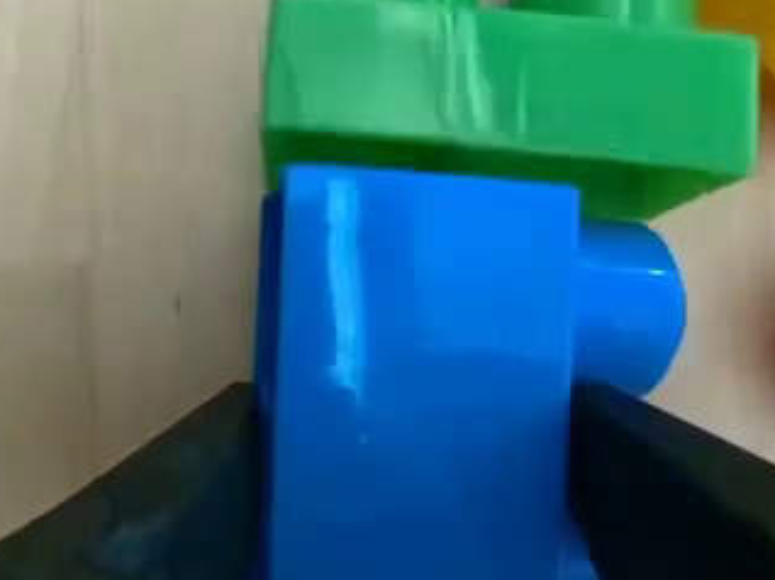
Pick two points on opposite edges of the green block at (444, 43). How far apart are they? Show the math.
True size ≈ 6.0 cm
Edges: (272, 25), (756, 77)
Size in pixels = √((756 - 272)² + (77 - 25)²) = 487 px
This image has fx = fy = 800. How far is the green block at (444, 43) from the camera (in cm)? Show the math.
Distance from the camera = focal length · true size / size in pixels = 800 · 6.0 / 487 = 9.9 cm
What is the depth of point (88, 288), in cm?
12.4
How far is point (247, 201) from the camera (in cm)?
12.6
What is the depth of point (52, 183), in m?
0.124
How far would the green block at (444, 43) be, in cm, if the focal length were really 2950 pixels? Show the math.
Distance from the camera = focal length · true size / size in pixels = 2950 · 6.0 / 487 = 36.3 cm
